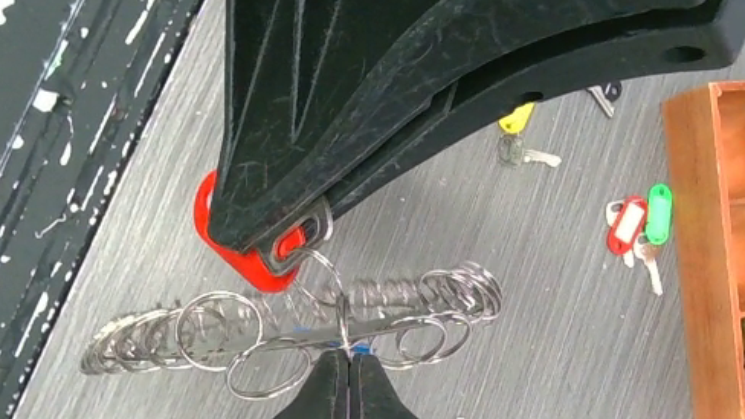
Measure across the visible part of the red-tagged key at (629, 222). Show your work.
Actual size: about 4.9 cm
Edge pixels: (613, 253), (642, 199)
Size in the image = sqrt((642 - 613)^2 + (253 - 199)^2) = 61 px
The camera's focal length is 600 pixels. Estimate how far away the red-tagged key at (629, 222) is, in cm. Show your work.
Distance from the camera = focal length * actual size / size in the image = 600 * 4.9 / 61 = 48.2 cm
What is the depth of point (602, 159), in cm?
46.6
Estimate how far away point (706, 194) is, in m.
0.45
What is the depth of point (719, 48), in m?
0.11
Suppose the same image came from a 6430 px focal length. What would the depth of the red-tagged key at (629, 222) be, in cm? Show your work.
Distance from the camera = focal length * actual size / size in the image = 6430 * 4.9 / 61 = 516.5 cm
